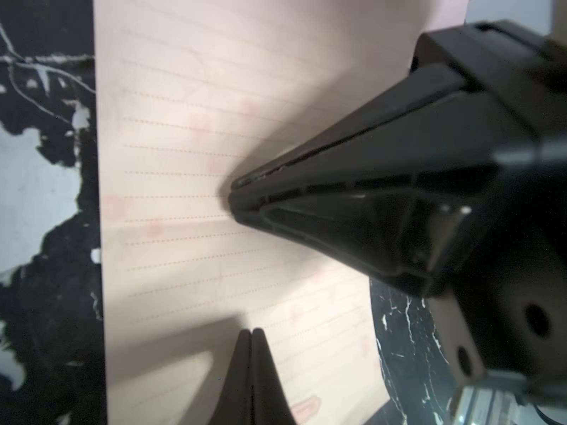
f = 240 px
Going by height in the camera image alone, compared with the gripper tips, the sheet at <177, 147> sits higher.
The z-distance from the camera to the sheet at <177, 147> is 91 mm.
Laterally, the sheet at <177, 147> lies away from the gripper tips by 29 mm to the left.
